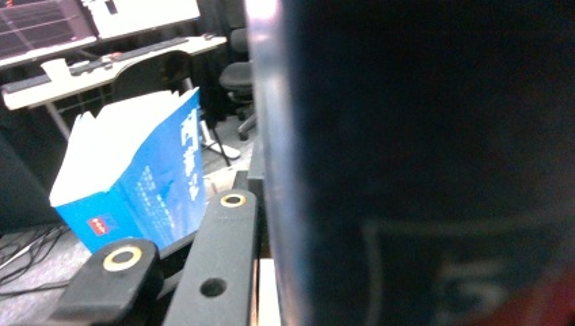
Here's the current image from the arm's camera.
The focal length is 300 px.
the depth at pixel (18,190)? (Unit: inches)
52.4 inches
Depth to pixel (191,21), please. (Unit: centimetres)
200.6 centimetres
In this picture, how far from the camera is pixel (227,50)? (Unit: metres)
2.264 metres
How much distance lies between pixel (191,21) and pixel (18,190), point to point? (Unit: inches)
55.5 inches
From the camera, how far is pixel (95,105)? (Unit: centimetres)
168.7 centimetres
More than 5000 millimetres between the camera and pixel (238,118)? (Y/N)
N
